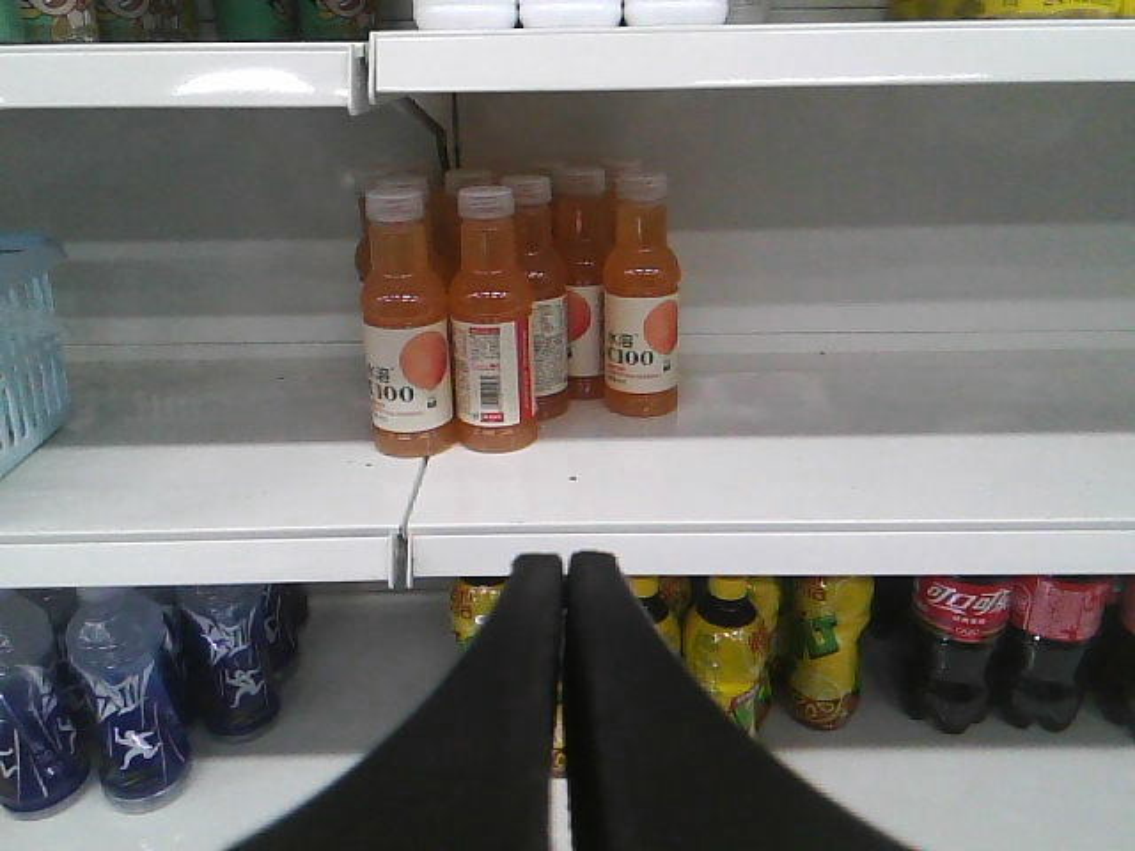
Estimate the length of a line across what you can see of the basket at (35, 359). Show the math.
Actual size ~ 16.6 cm
Opposite edges: (35, 234), (35, 449)
Size in pixels = 449 - 234 = 215 px
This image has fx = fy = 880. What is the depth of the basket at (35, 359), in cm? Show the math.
Distance = focal length * actual size / size in pixels = 880 * 16.6 / 215 = 67.9 cm
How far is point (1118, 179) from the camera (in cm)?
82.4
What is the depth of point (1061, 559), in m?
0.571
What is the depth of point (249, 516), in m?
0.590
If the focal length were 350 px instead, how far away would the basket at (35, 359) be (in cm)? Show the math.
Distance = focal length * actual size / size in pixels = 350 * 16.6 / 215 = 27.0 cm
